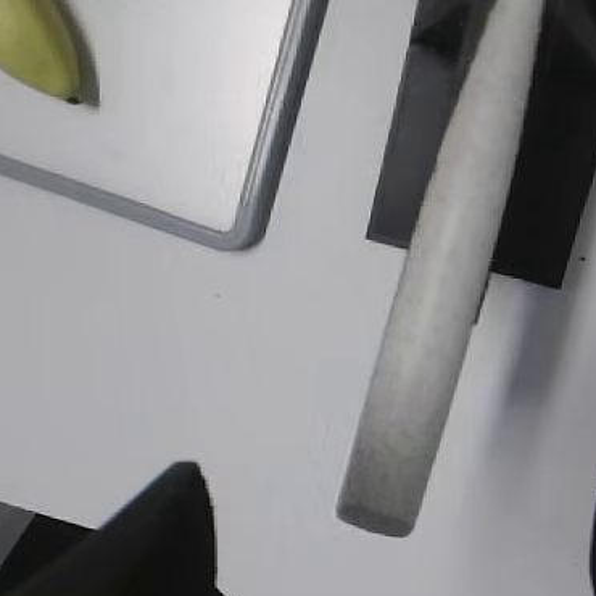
**Question:** sideways + vertical offset from gripper axis to the handle at x=445, y=277
**Answer:** 0.009 meters to the right, 0.020 meters up

**Question:** sideways + vertical offset from gripper axis to the banana at x=21, y=33
**Answer:** 0.128 meters to the left, 0.061 meters up

**Question:** Question for the scene: gripper goes 0.041 meters ahead in its facing direction — is the handle at x=445, y=277 still beyond it? (yes/no)
**Answer:** Yes

**Question:** What is the remaining forward travel for the fingers to reach the banana at x=21, y=33?
**Answer:** 0.199 meters

